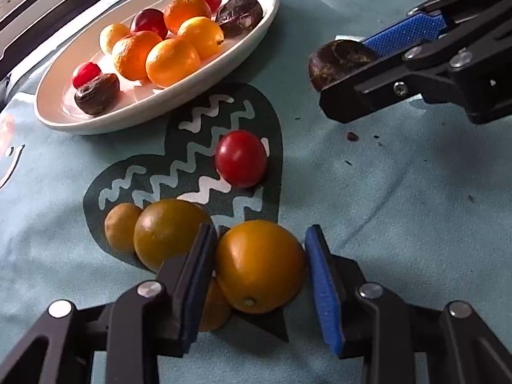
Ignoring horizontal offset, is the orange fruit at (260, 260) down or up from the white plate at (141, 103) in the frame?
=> Down
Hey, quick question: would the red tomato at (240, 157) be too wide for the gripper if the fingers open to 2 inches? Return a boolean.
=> False
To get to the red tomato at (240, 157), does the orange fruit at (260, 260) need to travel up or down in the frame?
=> Up
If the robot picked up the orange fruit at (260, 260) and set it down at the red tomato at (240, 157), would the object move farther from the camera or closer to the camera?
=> Farther
